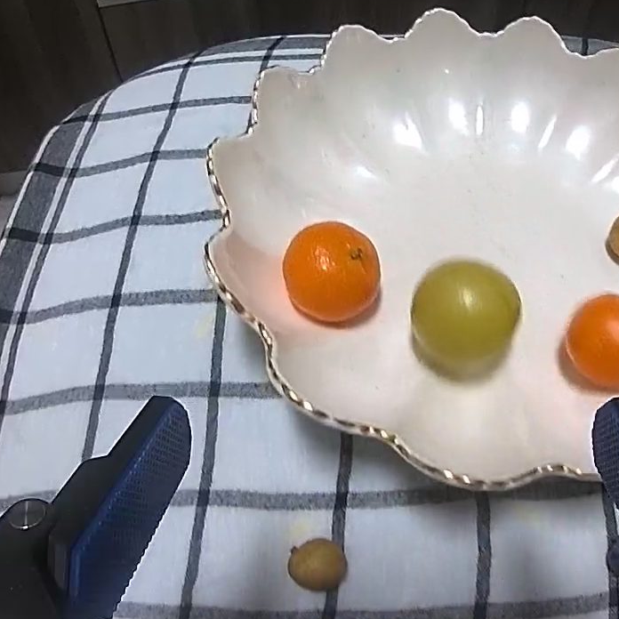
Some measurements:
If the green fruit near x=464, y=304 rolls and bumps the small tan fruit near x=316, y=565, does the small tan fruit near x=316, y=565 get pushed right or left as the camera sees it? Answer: Left.
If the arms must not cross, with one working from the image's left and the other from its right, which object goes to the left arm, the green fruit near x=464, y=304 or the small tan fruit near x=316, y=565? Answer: The small tan fruit.
